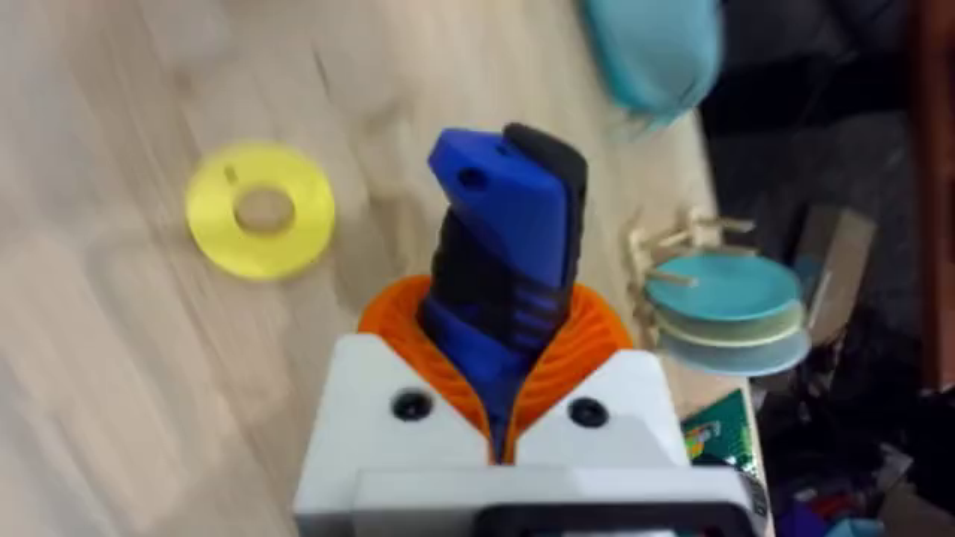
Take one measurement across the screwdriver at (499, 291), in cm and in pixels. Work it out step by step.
Actual size ≈ 4.1 cm
Edge pixels: (431, 286), (572, 298)
Apparent size = sqrt((572 - 431)^2 + (298 - 286)^2) = 142 px
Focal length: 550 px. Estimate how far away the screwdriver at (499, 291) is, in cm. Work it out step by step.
Distance from the camera = focal length * actual size / apparent size = 550 * 4.1 / 142 = 15.9 cm
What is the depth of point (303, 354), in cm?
38.9
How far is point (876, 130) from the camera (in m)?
1.829
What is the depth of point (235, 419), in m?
0.374
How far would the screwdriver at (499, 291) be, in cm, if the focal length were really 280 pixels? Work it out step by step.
Distance from the camera = focal length * actual size / apparent size = 280 * 4.1 / 142 = 8.1 cm
